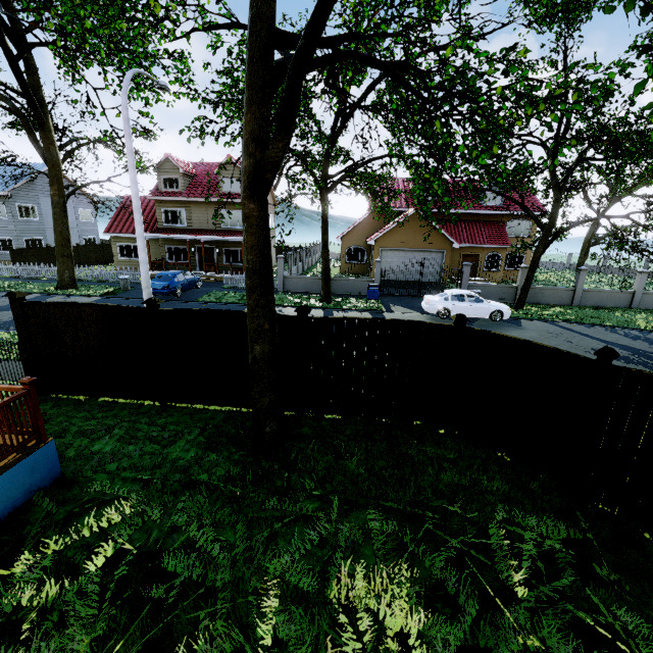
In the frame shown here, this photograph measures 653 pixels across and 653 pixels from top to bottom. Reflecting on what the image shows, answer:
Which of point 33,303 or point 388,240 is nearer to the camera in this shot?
point 33,303

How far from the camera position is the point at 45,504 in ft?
16.1

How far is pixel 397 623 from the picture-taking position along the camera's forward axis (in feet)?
11.6

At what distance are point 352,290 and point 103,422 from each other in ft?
58.2

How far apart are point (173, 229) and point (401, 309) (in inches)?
781

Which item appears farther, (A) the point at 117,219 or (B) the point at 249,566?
(A) the point at 117,219

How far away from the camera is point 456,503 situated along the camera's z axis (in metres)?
5.37

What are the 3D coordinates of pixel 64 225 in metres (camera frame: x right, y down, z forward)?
(-16.36, -6.28, 20.41)

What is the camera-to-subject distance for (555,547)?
15.5 ft

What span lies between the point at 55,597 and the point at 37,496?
1.81 metres

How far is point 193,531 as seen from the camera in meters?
4.54

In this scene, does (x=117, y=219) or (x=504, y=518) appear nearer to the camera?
(x=504, y=518)

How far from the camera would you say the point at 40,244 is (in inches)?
1271

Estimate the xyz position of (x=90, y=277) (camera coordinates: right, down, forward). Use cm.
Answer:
(-1766, -370, 2441)

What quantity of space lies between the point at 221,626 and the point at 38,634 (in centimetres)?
203

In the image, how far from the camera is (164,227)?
2722 centimetres

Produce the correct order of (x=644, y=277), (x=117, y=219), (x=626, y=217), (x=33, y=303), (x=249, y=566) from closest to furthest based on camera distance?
(x=249, y=566), (x=33, y=303), (x=626, y=217), (x=644, y=277), (x=117, y=219)

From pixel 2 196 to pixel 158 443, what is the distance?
36811 mm

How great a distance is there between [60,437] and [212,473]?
3455 millimetres

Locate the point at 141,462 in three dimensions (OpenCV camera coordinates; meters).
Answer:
(-3.37, 2.48, 5.94)

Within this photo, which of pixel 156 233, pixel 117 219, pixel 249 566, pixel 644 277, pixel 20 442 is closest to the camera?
pixel 249 566

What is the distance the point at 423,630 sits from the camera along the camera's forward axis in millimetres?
3434

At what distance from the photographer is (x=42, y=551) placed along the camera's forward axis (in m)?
4.37
